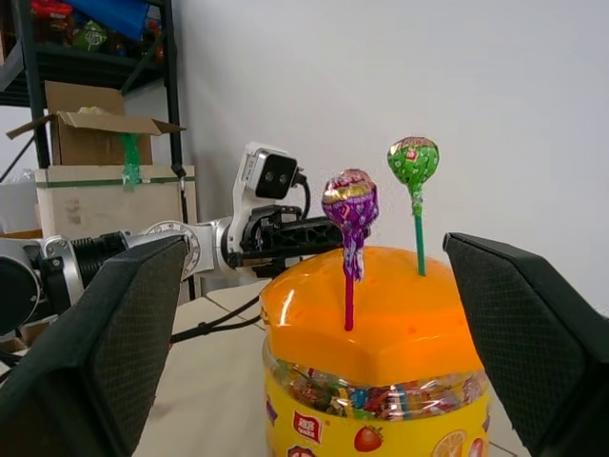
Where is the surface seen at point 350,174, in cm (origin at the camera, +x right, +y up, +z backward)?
(2.4, 2.4, -17.5)

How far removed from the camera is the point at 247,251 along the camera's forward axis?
0.324 metres

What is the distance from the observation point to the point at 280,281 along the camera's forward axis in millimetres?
249

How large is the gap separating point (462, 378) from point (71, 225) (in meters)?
1.042

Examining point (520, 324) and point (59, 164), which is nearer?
point (520, 324)

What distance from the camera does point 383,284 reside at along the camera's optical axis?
0.215m

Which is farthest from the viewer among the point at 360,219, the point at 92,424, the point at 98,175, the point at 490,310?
the point at 98,175

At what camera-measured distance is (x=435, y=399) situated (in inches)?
7.45

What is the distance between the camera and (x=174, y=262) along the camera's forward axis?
3.66 inches

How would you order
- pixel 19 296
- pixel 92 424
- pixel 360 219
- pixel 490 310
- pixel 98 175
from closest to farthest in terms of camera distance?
pixel 92 424 → pixel 490 310 → pixel 360 219 → pixel 19 296 → pixel 98 175

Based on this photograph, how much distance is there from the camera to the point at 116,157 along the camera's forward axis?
1090mm

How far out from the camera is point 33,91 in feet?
3.522

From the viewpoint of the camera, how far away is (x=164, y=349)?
0.081m

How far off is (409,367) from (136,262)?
0.502 ft

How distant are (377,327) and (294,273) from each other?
3.01 inches

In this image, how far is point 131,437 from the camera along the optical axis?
0.066 m

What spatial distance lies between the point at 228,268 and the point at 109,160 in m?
0.903

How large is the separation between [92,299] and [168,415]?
0.414 m

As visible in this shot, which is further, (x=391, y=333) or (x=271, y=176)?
(x=271, y=176)

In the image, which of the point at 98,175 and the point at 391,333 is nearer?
the point at 391,333

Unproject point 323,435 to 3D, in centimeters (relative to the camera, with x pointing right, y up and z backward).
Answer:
(1.4, -12.0, -20.9)

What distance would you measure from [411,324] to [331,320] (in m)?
0.042

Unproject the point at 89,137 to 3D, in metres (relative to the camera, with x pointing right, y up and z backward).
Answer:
(-0.590, 0.248, -1.038)
